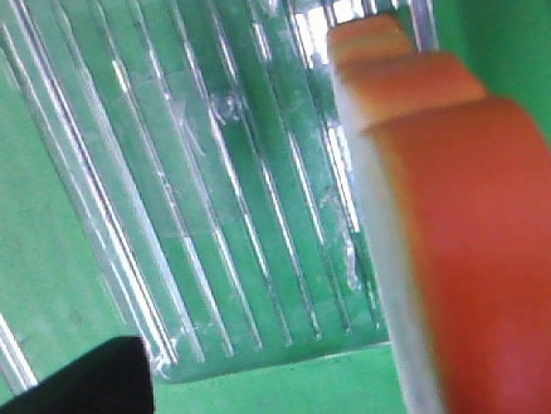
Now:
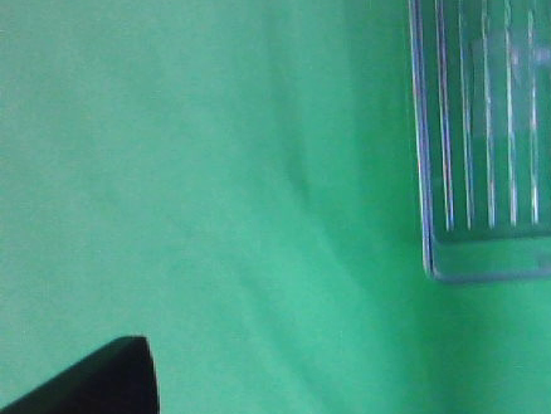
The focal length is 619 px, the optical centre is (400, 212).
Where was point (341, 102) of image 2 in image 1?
out of view
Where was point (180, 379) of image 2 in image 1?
out of view
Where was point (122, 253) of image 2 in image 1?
out of view
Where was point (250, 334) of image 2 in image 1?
out of view
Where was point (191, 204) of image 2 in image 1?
out of view
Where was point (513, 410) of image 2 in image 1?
out of view
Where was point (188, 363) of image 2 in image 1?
out of view
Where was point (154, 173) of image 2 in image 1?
out of view
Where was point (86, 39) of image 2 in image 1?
out of view
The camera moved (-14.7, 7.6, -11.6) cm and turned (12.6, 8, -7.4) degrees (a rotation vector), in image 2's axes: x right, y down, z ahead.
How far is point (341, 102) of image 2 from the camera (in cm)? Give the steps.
Match in image 1: out of view, so can't triangulate
Depth ≈ 29.8 cm
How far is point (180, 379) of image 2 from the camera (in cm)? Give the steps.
Match in image 1: out of view, so can't triangulate
Depth ≈ 31.9 cm
